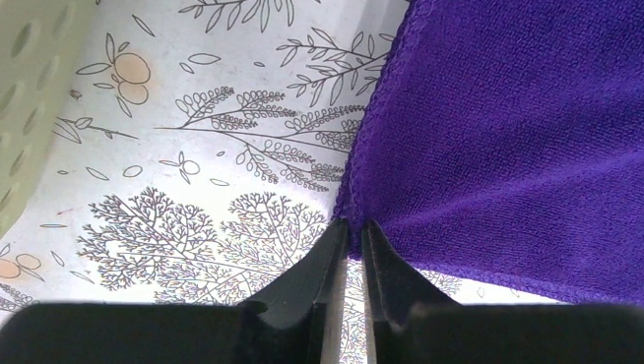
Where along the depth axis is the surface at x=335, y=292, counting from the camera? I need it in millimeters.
91 mm.
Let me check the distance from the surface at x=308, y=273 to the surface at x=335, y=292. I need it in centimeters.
0.7 cm.
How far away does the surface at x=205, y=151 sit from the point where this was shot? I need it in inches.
5.8 in.
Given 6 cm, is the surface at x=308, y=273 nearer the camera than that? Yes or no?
No.
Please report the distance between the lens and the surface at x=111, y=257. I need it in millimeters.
174 mm.
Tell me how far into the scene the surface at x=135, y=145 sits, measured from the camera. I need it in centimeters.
14.5 cm.
